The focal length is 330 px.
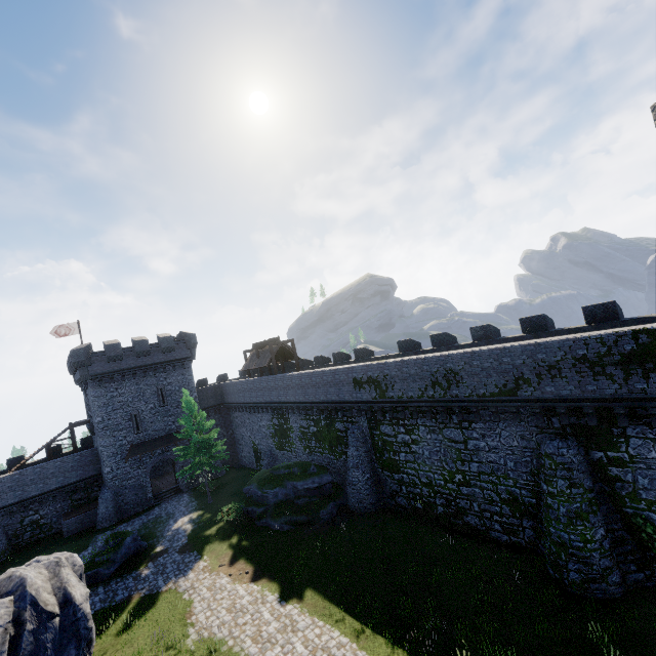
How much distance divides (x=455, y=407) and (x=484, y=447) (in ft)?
8.17

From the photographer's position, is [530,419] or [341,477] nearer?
[530,419]

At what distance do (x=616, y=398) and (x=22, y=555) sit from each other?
1741 inches

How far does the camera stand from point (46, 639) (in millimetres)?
10523

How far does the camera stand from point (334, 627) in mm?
14273

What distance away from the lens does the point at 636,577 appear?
13.2 metres

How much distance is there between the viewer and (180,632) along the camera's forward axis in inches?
618

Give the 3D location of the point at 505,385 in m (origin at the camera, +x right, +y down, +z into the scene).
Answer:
(8.66, 2.82, 15.98)

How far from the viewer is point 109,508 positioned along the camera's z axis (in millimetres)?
31047

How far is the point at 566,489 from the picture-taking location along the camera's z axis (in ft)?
45.9

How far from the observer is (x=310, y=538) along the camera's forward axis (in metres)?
21.4

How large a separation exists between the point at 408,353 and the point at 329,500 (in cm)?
1240

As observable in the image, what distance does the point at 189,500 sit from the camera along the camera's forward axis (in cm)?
3216

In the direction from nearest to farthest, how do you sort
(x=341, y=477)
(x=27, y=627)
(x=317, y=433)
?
(x=27, y=627) → (x=341, y=477) → (x=317, y=433)

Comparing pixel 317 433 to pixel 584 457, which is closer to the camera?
pixel 584 457

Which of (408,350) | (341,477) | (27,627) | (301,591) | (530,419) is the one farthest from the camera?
(341,477)

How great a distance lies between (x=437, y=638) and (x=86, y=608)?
42.7 feet

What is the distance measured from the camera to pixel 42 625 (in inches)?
420

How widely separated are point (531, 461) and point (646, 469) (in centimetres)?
416

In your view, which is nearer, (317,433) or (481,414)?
(481,414)

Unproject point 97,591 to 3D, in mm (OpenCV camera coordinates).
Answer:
(-14108, 16182, 20109)

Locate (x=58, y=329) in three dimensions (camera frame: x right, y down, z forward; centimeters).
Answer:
(-3004, 17, 3662)

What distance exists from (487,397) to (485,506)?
6.51 metres
